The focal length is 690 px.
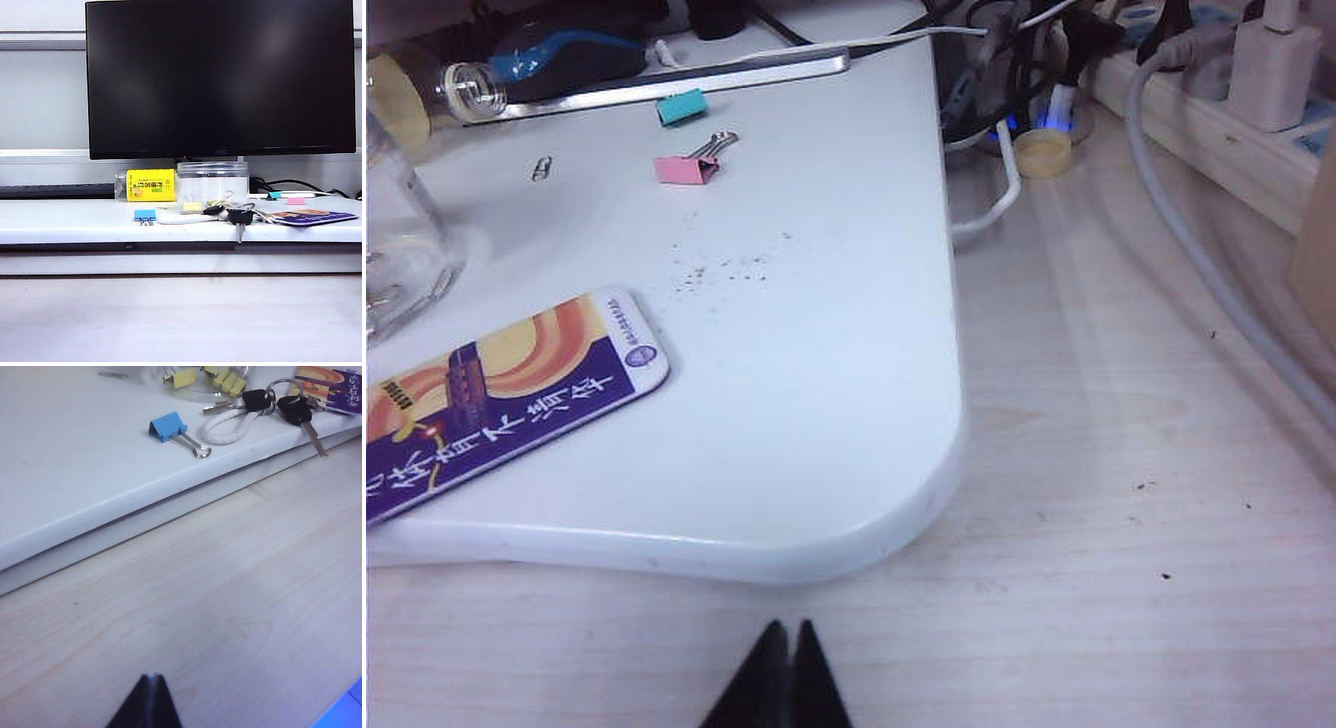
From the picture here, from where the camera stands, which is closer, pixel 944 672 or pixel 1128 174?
pixel 944 672

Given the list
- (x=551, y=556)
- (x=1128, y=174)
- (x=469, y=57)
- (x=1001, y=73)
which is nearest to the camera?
(x=551, y=556)

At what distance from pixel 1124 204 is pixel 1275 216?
6.9cm

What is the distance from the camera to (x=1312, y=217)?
0.264 metres

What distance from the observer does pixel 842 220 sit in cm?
27.9

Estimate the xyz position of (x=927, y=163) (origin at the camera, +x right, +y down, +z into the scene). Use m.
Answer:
(0.030, -0.087, 0.301)

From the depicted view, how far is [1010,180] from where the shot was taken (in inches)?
12.68

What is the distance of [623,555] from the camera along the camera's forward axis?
0.182m

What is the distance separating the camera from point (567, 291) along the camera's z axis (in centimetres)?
27.4

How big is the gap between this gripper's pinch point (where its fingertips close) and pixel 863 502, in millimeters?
81

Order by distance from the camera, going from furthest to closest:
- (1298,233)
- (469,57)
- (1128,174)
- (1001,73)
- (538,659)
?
1. (469,57)
2. (1001,73)
3. (1128,174)
4. (1298,233)
5. (538,659)

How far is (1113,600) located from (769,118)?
0.286 meters

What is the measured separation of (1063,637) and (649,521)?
0.399 ft

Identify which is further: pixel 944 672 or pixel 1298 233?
pixel 1298 233

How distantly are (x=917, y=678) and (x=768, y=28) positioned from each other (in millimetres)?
440

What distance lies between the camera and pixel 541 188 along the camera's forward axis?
0.350m

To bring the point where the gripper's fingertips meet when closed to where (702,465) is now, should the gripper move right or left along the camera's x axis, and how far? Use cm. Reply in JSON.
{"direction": "left", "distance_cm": 3.6}

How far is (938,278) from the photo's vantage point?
0.240 meters

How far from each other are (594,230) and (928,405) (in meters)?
0.189

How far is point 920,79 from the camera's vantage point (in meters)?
0.371

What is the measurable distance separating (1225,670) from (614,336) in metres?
0.213

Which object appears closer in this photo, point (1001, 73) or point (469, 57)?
point (1001, 73)

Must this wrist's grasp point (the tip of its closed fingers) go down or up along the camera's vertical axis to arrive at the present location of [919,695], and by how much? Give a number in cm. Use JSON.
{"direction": "down", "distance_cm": 5.7}

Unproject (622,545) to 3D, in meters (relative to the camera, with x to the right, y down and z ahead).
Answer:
(-0.062, 0.048, 0.181)

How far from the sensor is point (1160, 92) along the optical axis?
374 millimetres

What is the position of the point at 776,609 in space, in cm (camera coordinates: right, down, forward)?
(-2.7, 8.0, 22.2)

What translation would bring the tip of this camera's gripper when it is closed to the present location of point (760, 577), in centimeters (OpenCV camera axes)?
(-1.6, 1.8, 8.0)
